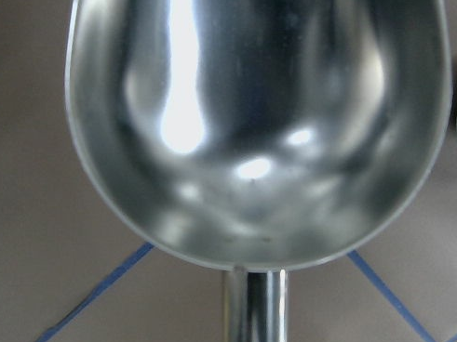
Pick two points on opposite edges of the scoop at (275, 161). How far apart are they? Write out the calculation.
True size ≈ 11.6 cm
Edges: (82, 161), (432, 161)
Size in pixels = 432 − 82 = 350 px
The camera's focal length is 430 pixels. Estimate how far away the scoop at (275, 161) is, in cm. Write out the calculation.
Depth = focal length × true size ÷ size in pixels = 430 × 11.6 ÷ 350 = 14.3 cm
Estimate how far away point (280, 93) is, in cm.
14.3
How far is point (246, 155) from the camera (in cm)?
14.1
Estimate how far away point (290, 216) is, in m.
0.135
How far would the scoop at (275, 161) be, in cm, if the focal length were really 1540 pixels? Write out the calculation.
Depth = focal length × true size ÷ size in pixels = 1540 × 11.6 ÷ 350 = 51.0 cm
